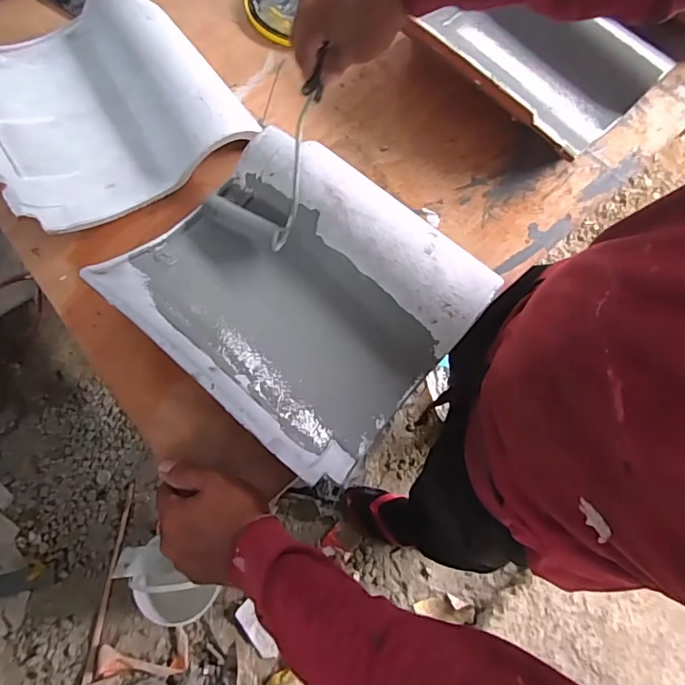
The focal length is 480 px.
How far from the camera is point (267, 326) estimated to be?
0.52 metres

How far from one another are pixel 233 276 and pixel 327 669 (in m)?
0.36

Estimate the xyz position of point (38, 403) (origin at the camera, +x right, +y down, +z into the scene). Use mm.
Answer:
(-809, 146, 1252)

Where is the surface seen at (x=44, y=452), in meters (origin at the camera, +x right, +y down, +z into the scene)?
(-0.759, 0.262, 1.218)

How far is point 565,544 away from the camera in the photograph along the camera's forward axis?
0.44 m

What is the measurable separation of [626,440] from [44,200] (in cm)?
57.9

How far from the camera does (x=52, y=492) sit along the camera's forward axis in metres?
1.20

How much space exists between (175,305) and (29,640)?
3.452ft

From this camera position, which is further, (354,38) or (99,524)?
(99,524)

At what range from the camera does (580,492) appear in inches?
14.60

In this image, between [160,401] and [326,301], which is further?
[326,301]

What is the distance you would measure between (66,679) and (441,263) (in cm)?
120.8

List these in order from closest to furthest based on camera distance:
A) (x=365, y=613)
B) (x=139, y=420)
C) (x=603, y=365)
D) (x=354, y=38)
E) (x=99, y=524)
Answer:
(x=603, y=365) → (x=365, y=613) → (x=354, y=38) → (x=139, y=420) → (x=99, y=524)

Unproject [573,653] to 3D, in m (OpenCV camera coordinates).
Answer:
(0.477, 0.631, 1.144)

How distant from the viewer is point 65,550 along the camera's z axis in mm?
1157

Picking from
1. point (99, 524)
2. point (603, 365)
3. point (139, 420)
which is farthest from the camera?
point (99, 524)

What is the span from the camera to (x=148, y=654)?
3.688 ft

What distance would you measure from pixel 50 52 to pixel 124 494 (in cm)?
99.1

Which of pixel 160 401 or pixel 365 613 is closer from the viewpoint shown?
pixel 365 613

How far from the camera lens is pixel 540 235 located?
60.7 cm

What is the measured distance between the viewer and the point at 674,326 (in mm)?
267

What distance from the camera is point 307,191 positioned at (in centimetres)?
51.8

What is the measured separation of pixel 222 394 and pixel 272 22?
22.66 inches
